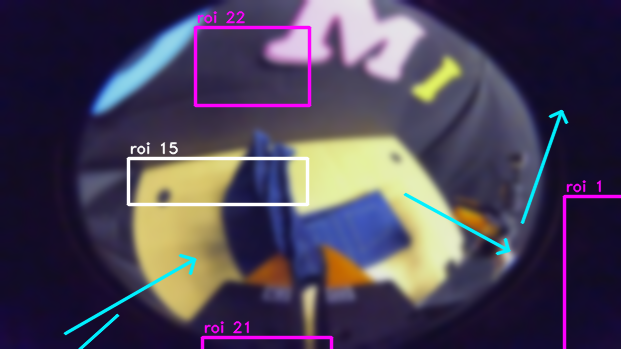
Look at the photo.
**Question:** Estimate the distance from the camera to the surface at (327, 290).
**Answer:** Roughly 0.066 m

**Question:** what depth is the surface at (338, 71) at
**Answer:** Roughly 0.224 m

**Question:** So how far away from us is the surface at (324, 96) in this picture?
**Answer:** Roughly 0.275 m

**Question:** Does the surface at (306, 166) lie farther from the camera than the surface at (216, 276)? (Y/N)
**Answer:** Y

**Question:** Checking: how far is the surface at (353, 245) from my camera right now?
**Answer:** Roughly 0.309 m

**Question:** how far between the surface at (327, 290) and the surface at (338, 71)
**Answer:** Roughly 0.341 m

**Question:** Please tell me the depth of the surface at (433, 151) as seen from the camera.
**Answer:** Roughly 0.712 m

